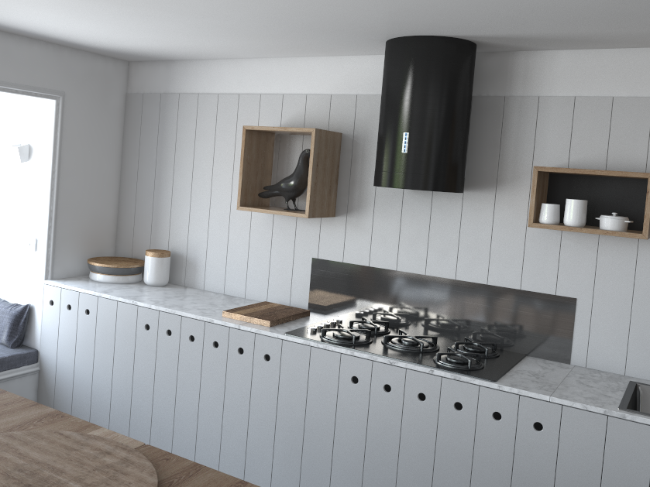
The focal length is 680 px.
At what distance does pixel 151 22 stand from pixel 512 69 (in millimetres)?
1693

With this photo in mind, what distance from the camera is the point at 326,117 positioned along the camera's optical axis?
369 cm

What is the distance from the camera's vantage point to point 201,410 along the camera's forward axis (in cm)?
348

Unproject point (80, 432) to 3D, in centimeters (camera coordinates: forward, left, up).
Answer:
(190, 68, -53)

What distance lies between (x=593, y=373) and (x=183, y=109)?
2.68 m

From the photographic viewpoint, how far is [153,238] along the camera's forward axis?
432 centimetres

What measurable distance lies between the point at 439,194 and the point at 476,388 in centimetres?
102

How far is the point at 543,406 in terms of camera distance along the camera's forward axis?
269cm

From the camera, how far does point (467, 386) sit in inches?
111

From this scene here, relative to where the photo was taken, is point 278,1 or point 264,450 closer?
point 278,1

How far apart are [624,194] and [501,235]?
547 mm

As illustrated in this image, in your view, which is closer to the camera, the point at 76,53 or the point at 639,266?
the point at 639,266

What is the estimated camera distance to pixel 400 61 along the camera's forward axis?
305 cm

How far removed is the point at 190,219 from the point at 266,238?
0.57m

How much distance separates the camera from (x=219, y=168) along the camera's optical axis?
13.3ft

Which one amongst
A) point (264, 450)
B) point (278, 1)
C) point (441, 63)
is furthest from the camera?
point (264, 450)

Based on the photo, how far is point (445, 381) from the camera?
2.87m

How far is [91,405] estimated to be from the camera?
12.6 ft

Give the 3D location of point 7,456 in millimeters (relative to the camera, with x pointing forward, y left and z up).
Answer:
(1664, 779, -524)

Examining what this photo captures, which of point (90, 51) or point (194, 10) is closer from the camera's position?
point (194, 10)

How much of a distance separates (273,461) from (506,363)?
3.80ft

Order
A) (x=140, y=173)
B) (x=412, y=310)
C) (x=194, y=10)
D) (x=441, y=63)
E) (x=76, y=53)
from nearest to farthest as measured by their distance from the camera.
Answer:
1. (x=194, y=10)
2. (x=441, y=63)
3. (x=412, y=310)
4. (x=76, y=53)
5. (x=140, y=173)

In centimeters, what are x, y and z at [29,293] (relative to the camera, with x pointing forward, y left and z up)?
(408, 180, -31)
